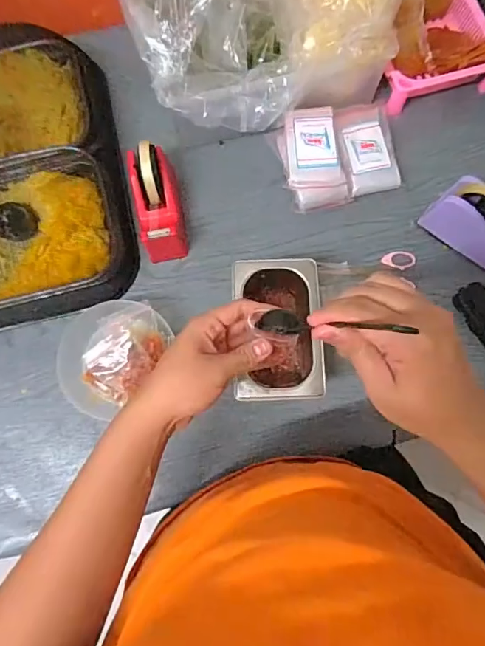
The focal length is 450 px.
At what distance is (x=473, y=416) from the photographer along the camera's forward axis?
1.048ft

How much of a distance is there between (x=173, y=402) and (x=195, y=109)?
41.2 cm

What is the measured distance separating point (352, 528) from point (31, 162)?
64.4cm

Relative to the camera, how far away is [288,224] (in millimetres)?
693

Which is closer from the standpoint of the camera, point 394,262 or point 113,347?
point 113,347

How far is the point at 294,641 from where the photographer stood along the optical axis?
24.5 centimetres

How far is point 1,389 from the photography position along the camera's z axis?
65.6cm

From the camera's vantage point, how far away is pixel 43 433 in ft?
2.122

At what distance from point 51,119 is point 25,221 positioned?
16.0 cm

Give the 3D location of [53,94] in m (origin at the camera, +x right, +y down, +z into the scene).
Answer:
(-0.294, -0.356, 0.682)

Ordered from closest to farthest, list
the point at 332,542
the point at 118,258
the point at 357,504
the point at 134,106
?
the point at 332,542, the point at 357,504, the point at 118,258, the point at 134,106

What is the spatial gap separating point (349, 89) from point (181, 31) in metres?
0.269

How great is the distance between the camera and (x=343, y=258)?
68.3 cm

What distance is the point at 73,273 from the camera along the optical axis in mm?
652

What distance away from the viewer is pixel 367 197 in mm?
685

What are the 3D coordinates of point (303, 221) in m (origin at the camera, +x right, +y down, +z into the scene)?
(0.095, -0.159, 0.690)

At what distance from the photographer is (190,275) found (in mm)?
693

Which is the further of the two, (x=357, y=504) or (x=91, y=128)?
(x=91, y=128)

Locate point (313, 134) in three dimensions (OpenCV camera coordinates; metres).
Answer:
(0.107, -0.286, 0.661)

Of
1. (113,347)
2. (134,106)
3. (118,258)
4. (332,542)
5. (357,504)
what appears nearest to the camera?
(332,542)

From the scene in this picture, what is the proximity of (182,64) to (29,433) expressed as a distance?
1.783 feet

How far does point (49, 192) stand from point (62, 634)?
0.554m
